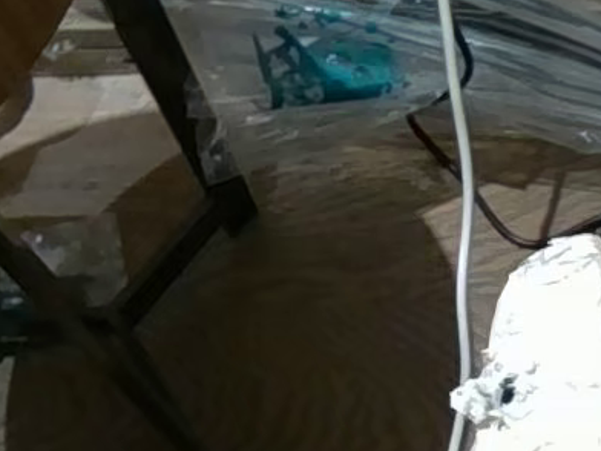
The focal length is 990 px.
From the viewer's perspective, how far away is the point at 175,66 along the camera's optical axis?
26.67 inches

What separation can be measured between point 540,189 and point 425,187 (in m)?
0.093

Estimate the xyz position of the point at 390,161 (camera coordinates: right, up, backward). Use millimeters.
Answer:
(75, 51, -826)

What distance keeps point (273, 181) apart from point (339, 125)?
11.9 cm

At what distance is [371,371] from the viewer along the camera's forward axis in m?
0.742

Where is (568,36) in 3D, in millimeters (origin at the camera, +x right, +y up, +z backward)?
(198, 141, -728)

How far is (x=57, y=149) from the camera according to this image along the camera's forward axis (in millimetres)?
903

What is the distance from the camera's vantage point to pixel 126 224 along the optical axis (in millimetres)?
852

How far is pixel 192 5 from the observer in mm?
746

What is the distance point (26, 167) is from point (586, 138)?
0.465 m

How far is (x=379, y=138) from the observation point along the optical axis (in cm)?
84.3

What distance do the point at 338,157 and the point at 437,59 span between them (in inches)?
6.14

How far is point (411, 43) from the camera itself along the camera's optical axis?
2.341ft

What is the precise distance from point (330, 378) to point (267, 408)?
0.051 m

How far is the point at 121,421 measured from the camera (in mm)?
773

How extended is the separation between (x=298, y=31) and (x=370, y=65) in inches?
2.16

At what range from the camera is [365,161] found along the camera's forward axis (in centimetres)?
83.2

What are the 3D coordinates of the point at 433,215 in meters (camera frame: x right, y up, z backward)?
(0.106, 0.008, -0.795)
